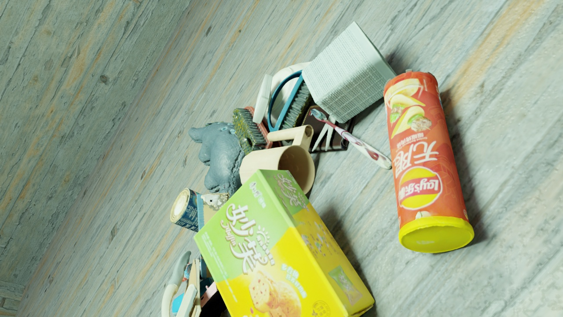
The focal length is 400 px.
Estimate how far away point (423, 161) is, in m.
0.428
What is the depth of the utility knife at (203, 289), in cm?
80.1
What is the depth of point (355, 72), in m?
0.561
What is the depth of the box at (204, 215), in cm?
71.1
